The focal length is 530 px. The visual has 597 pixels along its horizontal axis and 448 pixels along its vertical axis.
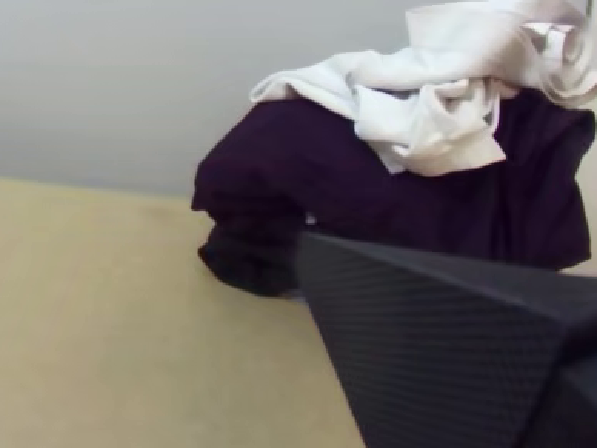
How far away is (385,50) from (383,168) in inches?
13.84

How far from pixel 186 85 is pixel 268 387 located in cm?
43.5

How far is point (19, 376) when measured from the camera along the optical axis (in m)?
0.308

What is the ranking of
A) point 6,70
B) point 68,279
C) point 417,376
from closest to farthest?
1. point 417,376
2. point 68,279
3. point 6,70

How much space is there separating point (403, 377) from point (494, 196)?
28.4 centimetres

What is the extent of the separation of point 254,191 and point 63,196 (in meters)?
0.263

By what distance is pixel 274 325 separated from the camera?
0.420m

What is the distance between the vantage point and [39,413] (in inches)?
11.28

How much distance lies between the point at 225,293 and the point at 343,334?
0.359 metres

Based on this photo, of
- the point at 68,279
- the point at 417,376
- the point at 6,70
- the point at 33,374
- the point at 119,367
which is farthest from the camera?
the point at 6,70

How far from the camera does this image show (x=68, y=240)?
1.540 feet

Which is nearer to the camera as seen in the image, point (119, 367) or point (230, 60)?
point (119, 367)

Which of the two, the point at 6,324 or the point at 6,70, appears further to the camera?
the point at 6,70

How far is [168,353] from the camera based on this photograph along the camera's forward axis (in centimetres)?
36.6

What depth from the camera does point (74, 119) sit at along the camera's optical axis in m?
0.654

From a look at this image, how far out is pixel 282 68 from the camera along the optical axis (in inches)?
26.02

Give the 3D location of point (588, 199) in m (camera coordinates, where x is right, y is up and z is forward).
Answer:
(0.230, 0.006, 0.370)

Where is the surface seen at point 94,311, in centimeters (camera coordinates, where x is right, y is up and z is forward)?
(-15.4, -7.3, 39.0)

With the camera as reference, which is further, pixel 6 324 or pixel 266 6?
pixel 266 6

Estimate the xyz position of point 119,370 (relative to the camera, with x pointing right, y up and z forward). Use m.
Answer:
(-0.115, -0.104, 0.340)

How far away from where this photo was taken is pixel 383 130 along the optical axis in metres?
0.355

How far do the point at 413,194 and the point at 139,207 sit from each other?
31.9 centimetres

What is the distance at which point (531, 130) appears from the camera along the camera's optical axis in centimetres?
33.8
